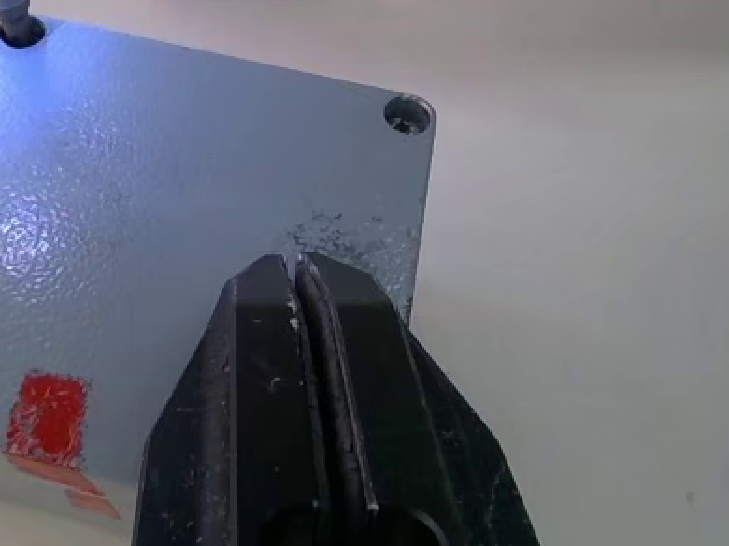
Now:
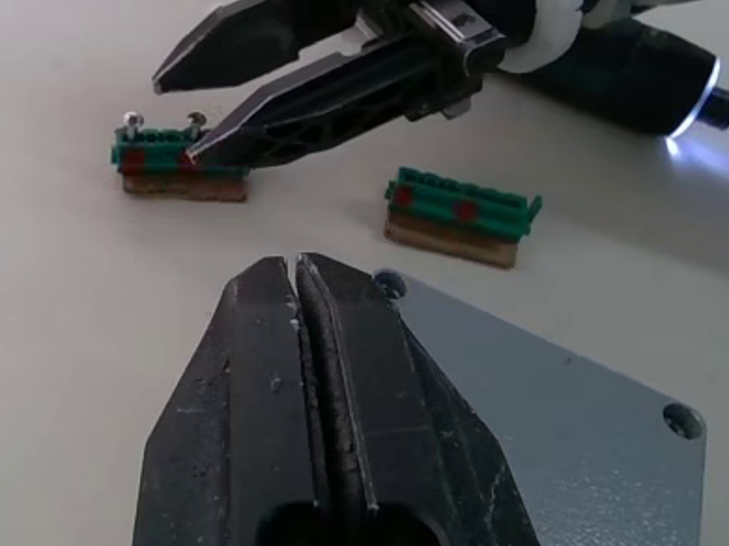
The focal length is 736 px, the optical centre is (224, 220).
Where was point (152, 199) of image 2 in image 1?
out of view
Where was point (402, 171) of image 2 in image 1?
out of view
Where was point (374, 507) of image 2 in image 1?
on the gripper
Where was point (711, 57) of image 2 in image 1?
out of view
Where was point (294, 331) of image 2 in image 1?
on the gripper
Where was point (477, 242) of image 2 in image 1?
out of view
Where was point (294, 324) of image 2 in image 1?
on the gripper
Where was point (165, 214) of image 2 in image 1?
out of view
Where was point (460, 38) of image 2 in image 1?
out of view
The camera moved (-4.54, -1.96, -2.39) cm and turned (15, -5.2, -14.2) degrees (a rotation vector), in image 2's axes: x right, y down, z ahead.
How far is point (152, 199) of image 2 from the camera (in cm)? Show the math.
In image 1: out of view, so can't triangulate
Depth by eye: about 24.7 cm
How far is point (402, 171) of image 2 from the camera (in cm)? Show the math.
In image 1: out of view, so can't triangulate
Depth by eye: about 24.4 cm
